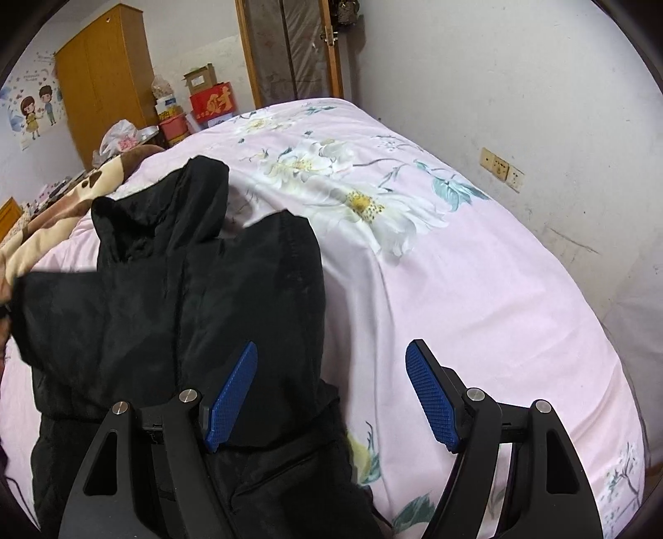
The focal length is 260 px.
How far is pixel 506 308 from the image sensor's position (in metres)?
0.185

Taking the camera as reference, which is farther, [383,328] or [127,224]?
[127,224]

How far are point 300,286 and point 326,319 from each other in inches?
2.39

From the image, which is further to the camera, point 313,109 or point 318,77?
point 318,77

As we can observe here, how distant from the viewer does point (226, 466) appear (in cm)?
13.5

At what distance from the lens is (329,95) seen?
7.953 ft

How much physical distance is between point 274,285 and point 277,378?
66 millimetres

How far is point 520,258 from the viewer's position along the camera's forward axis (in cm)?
21.0

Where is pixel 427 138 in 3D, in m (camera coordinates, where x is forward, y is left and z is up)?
(1.333, -0.600, 0.867)

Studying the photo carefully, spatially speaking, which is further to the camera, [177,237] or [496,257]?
[177,237]

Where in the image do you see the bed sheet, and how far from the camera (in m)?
[477, 290], 0.201 m

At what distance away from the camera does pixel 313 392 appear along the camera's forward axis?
0.161 m

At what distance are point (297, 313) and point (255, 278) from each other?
0.135 feet

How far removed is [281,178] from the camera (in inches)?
15.62

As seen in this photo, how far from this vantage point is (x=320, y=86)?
2.325 m

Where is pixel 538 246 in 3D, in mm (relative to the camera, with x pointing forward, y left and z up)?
(228, -246, 39)

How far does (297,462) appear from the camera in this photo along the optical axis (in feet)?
0.462
